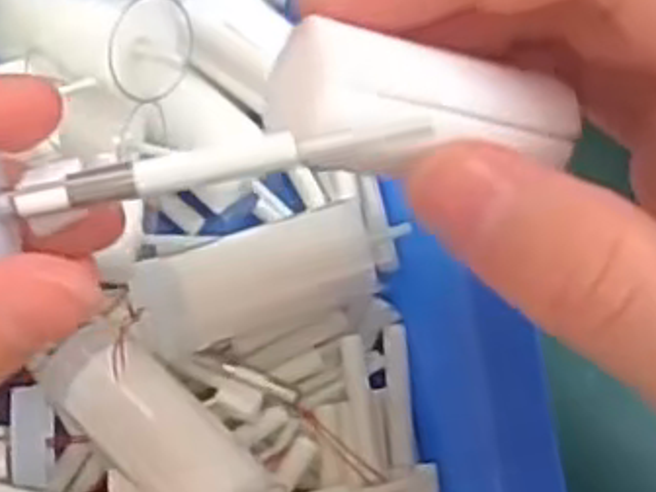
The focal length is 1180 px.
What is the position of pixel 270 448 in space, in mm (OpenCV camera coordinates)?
(-12, 42, 246)

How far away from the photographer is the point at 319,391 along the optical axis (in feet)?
0.822

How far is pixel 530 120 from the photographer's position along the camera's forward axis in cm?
16.8

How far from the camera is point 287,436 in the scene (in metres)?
0.245

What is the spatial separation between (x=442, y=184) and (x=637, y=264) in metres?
0.027

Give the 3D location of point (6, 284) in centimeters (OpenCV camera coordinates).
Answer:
(-4.1, 0.5, 14.6)

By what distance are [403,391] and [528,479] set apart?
35 mm

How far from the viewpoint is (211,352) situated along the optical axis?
24.9 centimetres

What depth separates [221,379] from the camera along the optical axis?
0.244 m

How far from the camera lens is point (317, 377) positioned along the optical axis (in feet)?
0.825

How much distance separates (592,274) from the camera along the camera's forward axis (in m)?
0.156

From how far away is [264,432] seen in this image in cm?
24.4

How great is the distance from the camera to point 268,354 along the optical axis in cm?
25.1

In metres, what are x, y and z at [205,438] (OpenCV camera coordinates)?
(-0.023, 0.037, 0.223)
